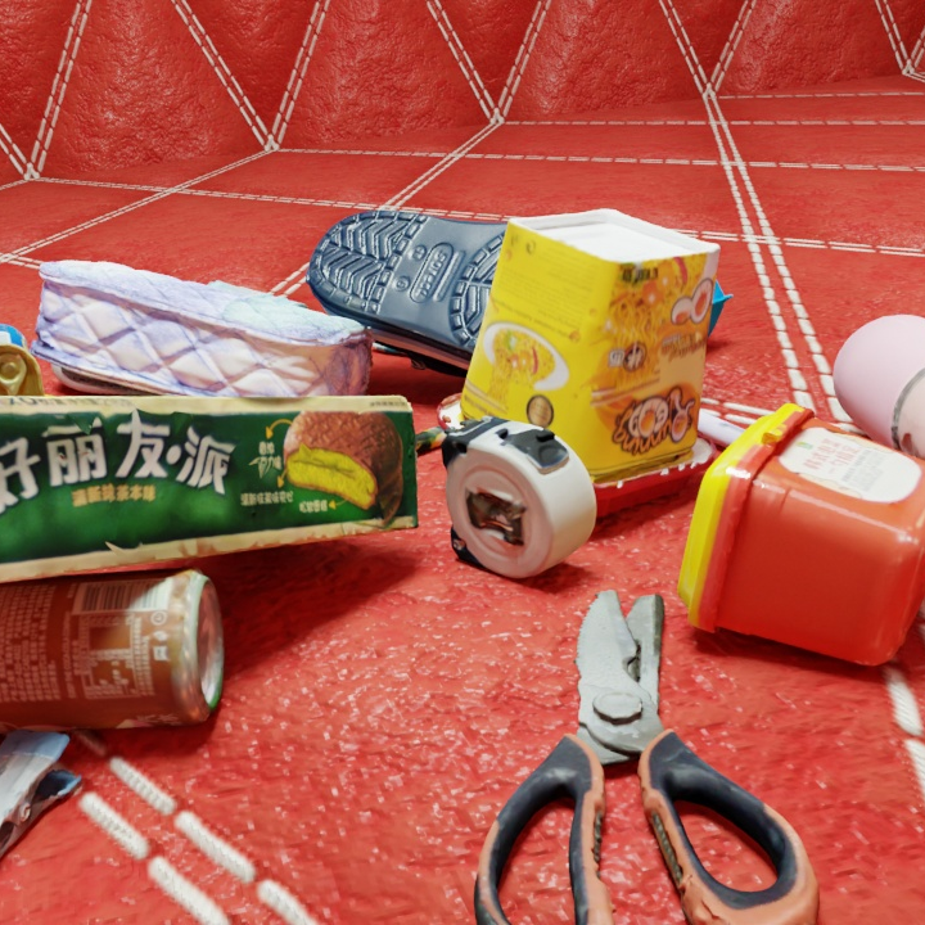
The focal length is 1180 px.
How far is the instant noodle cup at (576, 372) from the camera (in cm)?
58.0
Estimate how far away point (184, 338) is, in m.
0.81
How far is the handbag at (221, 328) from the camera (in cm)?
72.4
